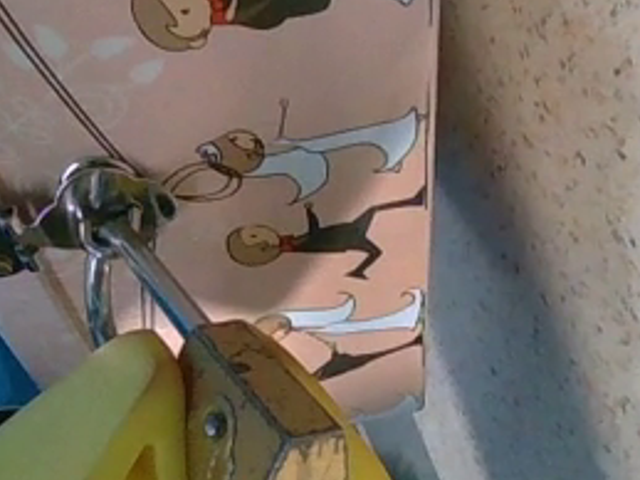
(1) Of the spot at pixel x=265, y=402 and the spot at pixel x=357, y=28, which is a longer way from the camera?
Solution: The spot at pixel x=357, y=28
(2) How far does the spot at pixel x=38, y=184 lie from the point of view of this shot (cm)?
Solution: 15.2 centimetres
(3) Depth reading at the spot at pixel x=310, y=258 (cm)?
Solution: 18.8 centimetres
(4) Camera distance of the spot at pixel x=334, y=122 (cm)?
Solution: 16.0 centimetres
(5) distance the spot at pixel x=334, y=122 and the spot at pixel x=38, y=184
In cm, please.
Solution: 4.8 centimetres
(6) Which one is less deep in the scene, the spot at pixel x=292, y=332 or the spot at pixel x=436, y=327?
Solution: The spot at pixel x=292, y=332
